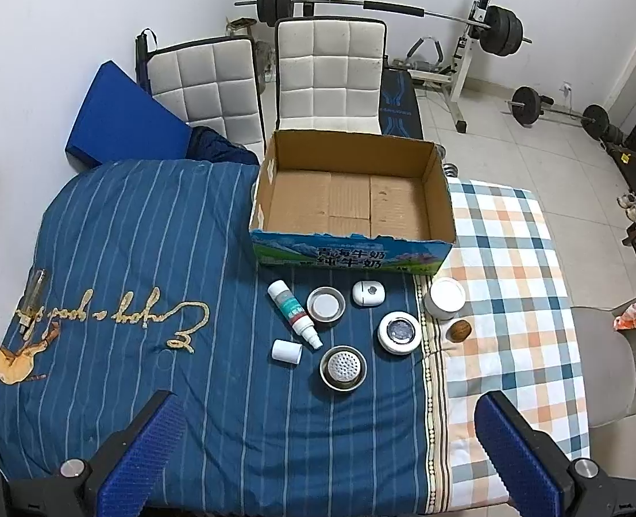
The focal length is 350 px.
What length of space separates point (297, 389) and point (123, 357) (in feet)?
1.021

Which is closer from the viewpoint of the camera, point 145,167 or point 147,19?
point 145,167

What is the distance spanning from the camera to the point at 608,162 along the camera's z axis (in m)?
2.072

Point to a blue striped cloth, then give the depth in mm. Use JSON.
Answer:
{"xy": [143, 267], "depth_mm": 625}

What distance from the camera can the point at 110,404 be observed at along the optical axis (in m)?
0.485

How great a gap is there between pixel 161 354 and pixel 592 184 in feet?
8.721

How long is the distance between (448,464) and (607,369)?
79.9cm

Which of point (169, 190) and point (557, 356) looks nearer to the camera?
point (557, 356)

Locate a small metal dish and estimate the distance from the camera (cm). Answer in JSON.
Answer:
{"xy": [327, 302], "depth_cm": 58.9}

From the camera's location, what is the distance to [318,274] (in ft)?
2.079

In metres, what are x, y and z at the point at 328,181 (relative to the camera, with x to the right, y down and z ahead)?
(0.023, -0.165, 0.745)

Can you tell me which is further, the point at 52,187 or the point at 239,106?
the point at 239,106

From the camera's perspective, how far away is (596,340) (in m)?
0.858

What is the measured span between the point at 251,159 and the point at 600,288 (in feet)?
6.056

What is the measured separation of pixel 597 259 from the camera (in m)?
1.558

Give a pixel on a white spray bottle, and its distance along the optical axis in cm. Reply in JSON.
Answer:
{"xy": [295, 314], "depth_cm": 57.1}

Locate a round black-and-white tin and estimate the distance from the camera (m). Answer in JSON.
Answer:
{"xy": [400, 333], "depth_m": 0.562}

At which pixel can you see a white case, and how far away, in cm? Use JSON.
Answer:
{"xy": [368, 294], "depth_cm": 60.0}

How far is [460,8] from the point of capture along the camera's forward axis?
1.734m

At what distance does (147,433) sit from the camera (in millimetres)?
89

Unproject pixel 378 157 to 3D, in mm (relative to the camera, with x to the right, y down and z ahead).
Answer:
(126, -212, 712)

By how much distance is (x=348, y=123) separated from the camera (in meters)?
1.331

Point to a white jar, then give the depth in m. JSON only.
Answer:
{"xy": [447, 297], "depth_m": 0.582}
